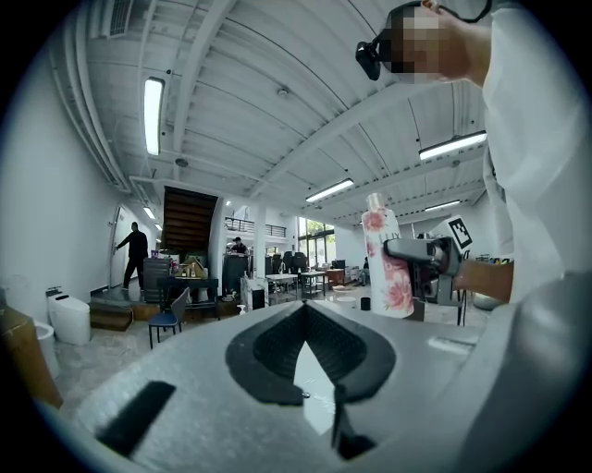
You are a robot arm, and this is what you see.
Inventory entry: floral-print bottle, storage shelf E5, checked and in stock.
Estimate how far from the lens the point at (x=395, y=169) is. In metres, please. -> About 2.47m
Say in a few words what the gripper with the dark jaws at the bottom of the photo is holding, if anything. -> Nothing; its jaws are empty.
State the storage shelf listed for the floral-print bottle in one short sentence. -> The listed storage shelf is E5.
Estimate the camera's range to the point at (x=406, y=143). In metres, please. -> About 1.73m
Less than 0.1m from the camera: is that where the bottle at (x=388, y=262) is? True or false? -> False
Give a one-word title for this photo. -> Workshop
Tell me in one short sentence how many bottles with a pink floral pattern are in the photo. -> There is one bottle with a pink floral pattern.
